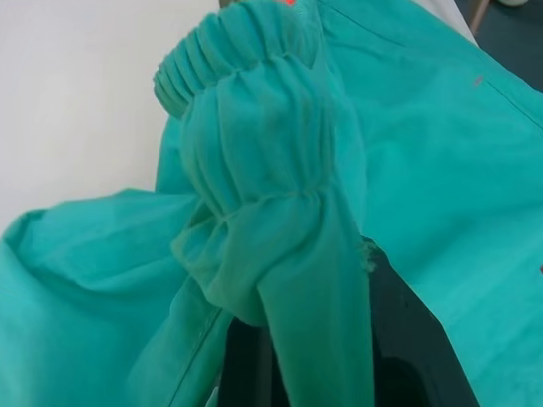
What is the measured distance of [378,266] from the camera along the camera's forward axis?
0.070 meters

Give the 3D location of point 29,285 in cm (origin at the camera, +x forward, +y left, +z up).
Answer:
(16.4, 10.0, -3.4)

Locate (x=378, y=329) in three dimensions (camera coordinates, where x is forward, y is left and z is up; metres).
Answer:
(0.063, -0.017, -0.021)

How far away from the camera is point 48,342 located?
151mm

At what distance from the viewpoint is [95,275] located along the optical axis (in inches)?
6.53

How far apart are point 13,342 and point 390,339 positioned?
153 mm

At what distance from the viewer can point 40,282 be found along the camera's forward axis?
165 mm

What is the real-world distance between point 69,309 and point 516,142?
0.632 ft

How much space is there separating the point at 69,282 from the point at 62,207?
3.9 cm

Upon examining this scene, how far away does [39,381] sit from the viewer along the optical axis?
146 millimetres

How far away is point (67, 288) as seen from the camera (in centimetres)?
16.4

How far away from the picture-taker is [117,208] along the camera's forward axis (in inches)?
7.00

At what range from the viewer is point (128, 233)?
0.168m

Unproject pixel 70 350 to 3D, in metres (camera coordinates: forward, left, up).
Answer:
(0.149, 0.076, -0.056)

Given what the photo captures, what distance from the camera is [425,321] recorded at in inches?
2.57

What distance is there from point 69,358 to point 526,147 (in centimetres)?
19.6
